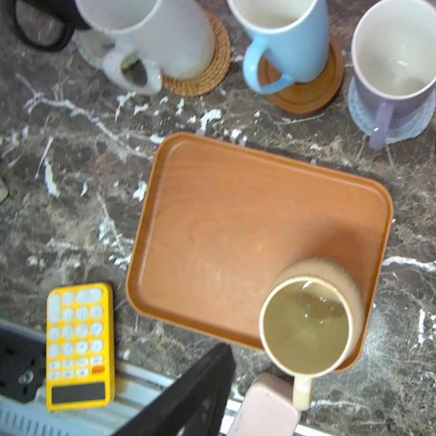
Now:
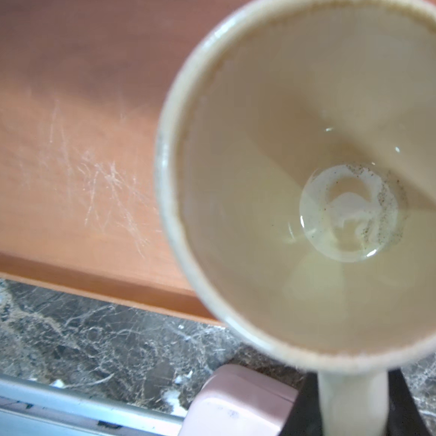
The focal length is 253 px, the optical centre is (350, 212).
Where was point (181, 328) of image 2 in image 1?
[242, 352]
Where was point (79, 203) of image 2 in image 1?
[201, 288]
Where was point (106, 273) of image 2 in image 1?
[210, 322]
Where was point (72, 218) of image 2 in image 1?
[197, 295]
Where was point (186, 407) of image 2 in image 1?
[242, 393]
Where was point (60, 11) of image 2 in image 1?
[203, 203]
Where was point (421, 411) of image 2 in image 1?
[361, 405]
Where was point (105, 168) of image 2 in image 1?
[215, 272]
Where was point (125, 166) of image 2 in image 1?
[224, 272]
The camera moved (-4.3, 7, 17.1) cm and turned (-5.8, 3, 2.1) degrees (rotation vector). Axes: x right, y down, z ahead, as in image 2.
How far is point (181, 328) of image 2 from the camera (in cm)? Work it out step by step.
Same point in image 1: (242, 352)
Lens distortion: small, but non-square pixels can throw off triangulation
Depth ≈ 16.0 cm
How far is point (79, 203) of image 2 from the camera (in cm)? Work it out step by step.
Same point in image 1: (201, 288)
Lens distortion: small, but non-square pixels can throw off triangulation
Depth ≈ 15.0 cm
